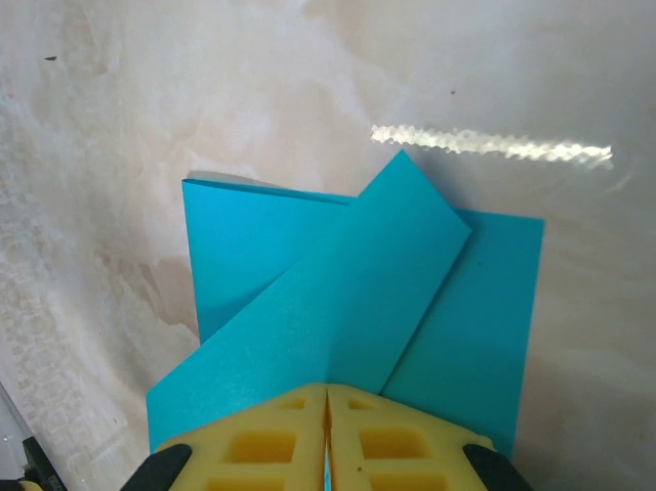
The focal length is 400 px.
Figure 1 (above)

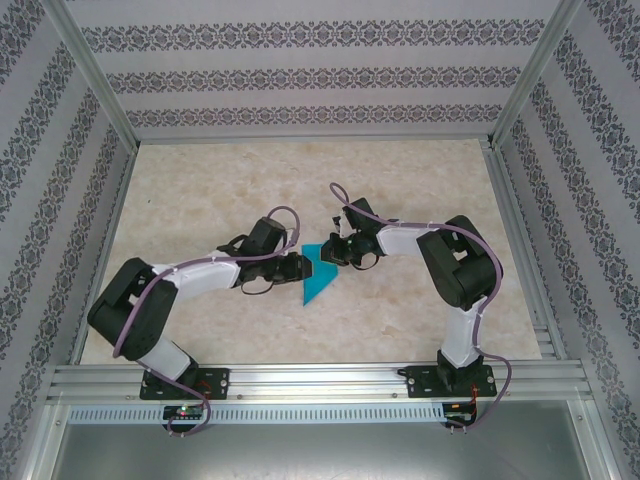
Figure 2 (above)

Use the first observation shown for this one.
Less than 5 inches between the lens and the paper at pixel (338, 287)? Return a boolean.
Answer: true
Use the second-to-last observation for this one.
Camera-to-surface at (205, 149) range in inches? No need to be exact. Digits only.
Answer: 4
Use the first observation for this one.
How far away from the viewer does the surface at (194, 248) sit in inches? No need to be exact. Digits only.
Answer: 4
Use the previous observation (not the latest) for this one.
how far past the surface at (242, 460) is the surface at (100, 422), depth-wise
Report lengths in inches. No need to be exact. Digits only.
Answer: 6
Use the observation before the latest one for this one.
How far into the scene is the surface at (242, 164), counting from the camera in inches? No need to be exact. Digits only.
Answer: 4
